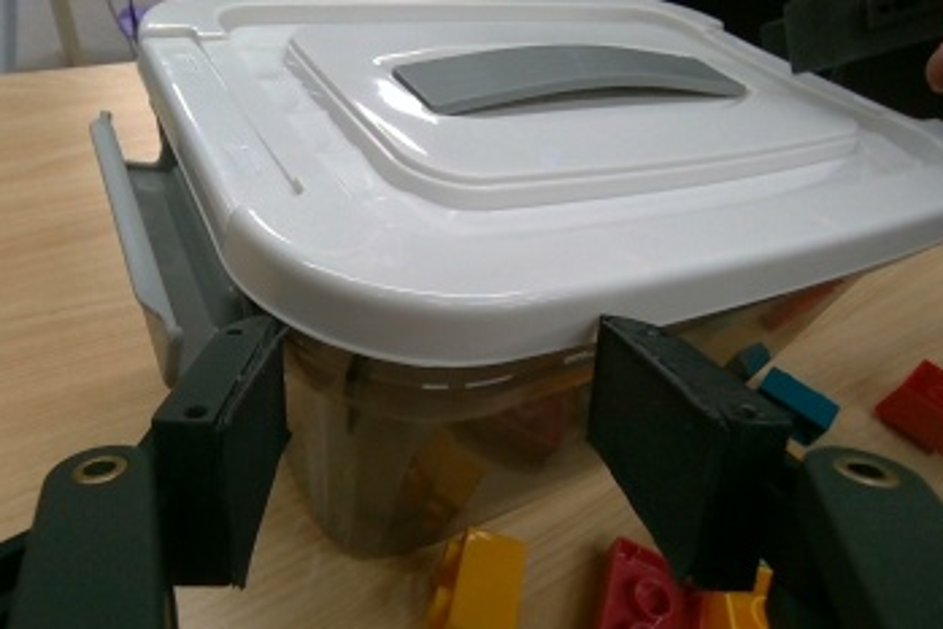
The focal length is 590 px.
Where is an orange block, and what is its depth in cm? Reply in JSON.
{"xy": [479, 579], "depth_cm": 17.4}
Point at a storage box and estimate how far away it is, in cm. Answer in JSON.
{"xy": [474, 171], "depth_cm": 13.1}
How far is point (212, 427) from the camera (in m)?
0.068
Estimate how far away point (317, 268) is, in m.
0.093
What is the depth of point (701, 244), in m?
0.122
